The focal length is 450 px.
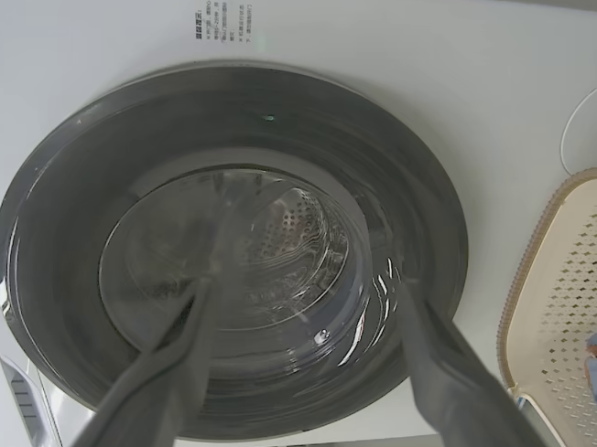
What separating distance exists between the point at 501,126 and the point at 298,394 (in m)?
0.398

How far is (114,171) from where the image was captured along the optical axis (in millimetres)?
394

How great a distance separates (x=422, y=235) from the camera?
0.463 meters

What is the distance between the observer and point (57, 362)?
0.478 metres

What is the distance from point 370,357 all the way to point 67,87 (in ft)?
1.426

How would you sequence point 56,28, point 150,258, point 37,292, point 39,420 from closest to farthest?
1. point 56,28
2. point 37,292
3. point 150,258
4. point 39,420

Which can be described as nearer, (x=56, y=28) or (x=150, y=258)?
(x=56, y=28)

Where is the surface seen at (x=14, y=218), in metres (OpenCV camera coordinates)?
(-0.246, -0.004, 0.388)

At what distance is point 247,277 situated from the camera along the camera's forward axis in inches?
21.97

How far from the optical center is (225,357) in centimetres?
59.0

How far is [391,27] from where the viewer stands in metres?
0.411

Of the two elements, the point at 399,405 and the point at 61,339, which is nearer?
the point at 61,339

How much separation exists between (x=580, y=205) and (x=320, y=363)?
1.148 ft

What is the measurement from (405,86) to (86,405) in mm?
494

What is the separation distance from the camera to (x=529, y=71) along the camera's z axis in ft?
1.469

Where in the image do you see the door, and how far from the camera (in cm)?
(77, 165), 37.8 cm

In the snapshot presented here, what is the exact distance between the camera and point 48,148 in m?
0.365

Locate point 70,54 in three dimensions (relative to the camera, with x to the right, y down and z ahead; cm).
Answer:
(-19.1, -14.1, 38.4)
